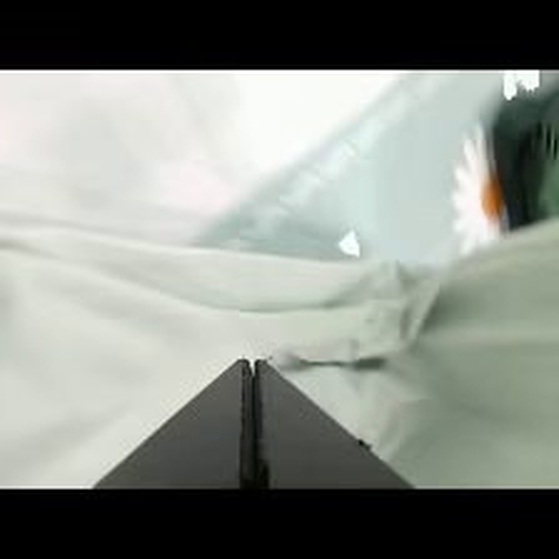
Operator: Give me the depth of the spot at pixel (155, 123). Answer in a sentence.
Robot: Seen from the camera, the spot at pixel (155, 123) lies at a depth of 285 mm.
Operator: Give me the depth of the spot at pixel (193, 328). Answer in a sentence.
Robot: Seen from the camera, the spot at pixel (193, 328) lies at a depth of 329 mm.
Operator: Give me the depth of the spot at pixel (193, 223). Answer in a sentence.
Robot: Seen from the camera, the spot at pixel (193, 223) lies at a depth of 312 mm.
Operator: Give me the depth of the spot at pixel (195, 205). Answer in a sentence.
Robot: Seen from the camera, the spot at pixel (195, 205) lies at a depth of 311 mm.
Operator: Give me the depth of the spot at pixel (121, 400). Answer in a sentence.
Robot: Seen from the camera, the spot at pixel (121, 400) lies at a depth of 311 mm.
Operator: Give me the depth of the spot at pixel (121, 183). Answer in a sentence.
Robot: Seen from the camera, the spot at pixel (121, 183) lies at a depth of 282 mm.
